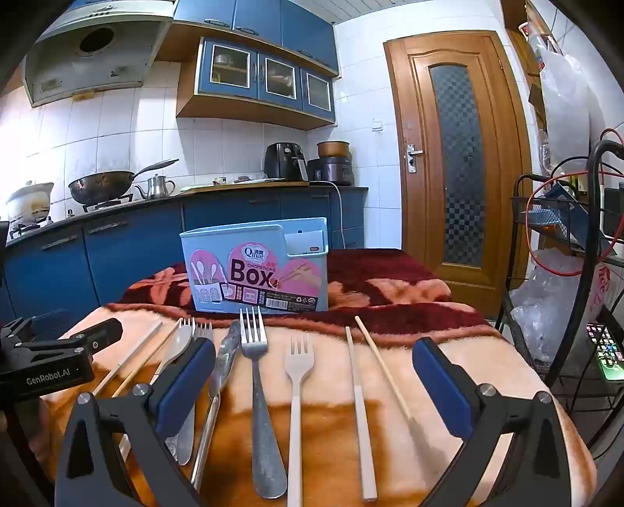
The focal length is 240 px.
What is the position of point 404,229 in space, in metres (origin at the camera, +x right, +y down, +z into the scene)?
(0.574, -0.256, 1.415)

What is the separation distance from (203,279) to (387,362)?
0.238 meters

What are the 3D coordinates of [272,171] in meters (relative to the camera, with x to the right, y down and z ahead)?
(-0.246, -0.594, 1.339)

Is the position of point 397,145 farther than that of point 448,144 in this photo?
Yes

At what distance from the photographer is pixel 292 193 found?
1.127 m

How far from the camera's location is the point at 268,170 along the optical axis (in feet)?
4.470

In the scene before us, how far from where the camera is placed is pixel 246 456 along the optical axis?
0.345 ft

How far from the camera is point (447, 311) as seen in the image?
25.1cm

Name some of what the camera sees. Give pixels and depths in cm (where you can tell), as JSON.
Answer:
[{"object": "steel fork", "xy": [257, 390], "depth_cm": 16.0}, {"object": "wire rack", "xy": [590, 243]}, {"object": "wooden chopstick", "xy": [385, 370], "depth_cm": 17.1}, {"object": "beige fork", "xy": [296, 390], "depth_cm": 15.7}, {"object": "beige chopstick", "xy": [359, 406], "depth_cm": 13.7}, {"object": "wooden door", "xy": [452, 164], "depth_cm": 112.2}]

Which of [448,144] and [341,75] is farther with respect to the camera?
[341,75]

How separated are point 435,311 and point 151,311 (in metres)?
0.385

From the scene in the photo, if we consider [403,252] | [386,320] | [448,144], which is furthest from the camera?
[448,144]

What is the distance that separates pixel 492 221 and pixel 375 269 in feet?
3.830

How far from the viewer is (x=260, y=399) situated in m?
0.151

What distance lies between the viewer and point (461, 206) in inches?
46.10

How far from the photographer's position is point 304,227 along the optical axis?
319 mm

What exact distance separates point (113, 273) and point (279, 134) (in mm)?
1485

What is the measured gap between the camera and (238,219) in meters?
0.935
